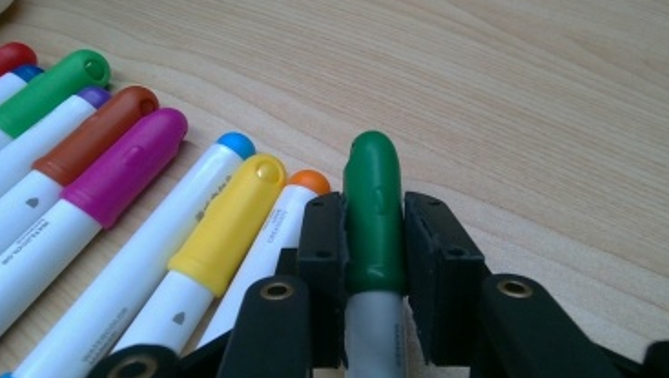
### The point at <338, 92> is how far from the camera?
0.167 metres or so.

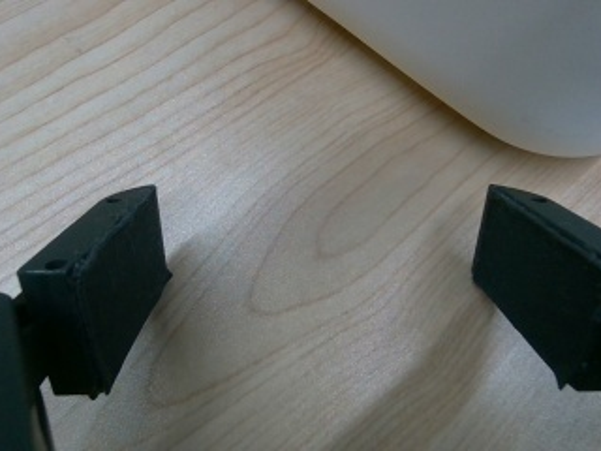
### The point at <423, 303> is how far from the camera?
0.107 metres or so.

